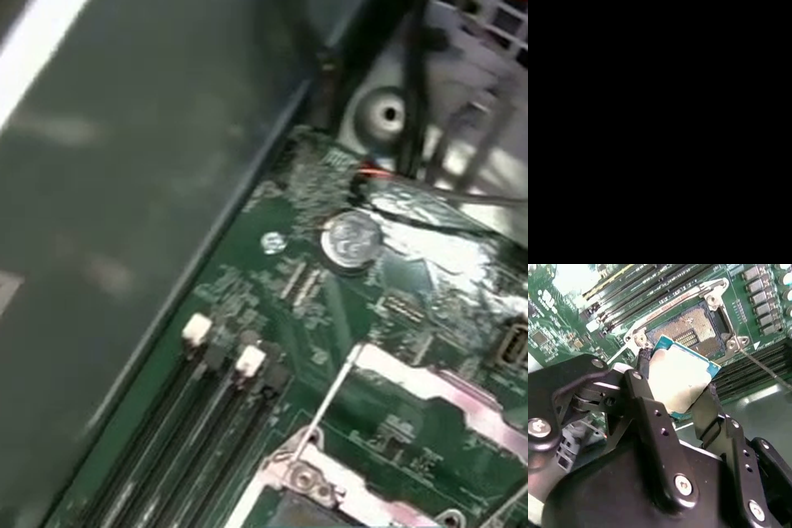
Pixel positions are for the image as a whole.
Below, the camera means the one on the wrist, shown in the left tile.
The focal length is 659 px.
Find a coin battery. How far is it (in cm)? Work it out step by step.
Position in the image: (350, 239)
Edge pixels: (328, 219), (370, 261)
Size in pixels = √((370 − 328)² + (261 − 219)²) = 59 px
Actual size ≈ 2.1 cm
Distance from the camera = focal length × actual size ÷ size in pixels = 659 × 2.1 ÷ 59 = 23.5 cm
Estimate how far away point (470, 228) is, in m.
0.233
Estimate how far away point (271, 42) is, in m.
0.183
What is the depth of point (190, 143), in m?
0.171
